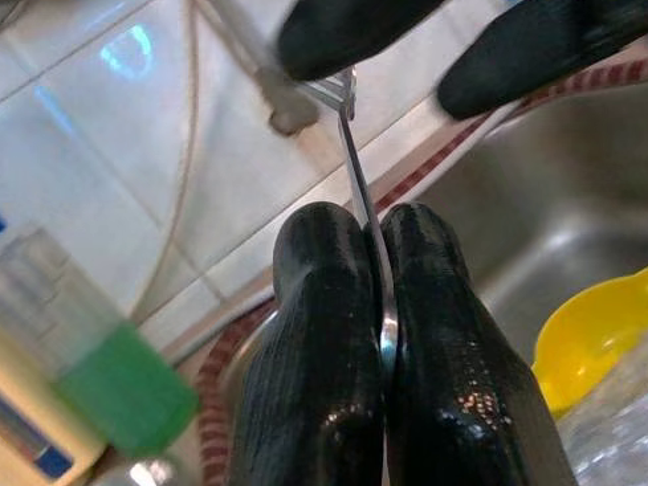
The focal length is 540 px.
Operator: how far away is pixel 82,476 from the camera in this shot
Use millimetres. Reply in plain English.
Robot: The range from the camera to pixel 82,476 is 357 millimetres.
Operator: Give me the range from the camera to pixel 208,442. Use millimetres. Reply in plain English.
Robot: From the lens, pixel 208,442 is about 336 millimetres away.
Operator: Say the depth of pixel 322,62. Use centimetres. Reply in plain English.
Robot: The camera sees pixel 322,62 at a depth of 13.3 centimetres.
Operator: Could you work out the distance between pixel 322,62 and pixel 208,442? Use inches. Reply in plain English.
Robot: Pixel 208,442 lies at a distance from pixel 322,62 of about 10.8 inches.
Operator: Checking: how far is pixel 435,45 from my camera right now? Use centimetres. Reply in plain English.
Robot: From the viewpoint of this photo, pixel 435,45 is 57.3 centimetres away.
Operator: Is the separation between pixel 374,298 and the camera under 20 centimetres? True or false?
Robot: true
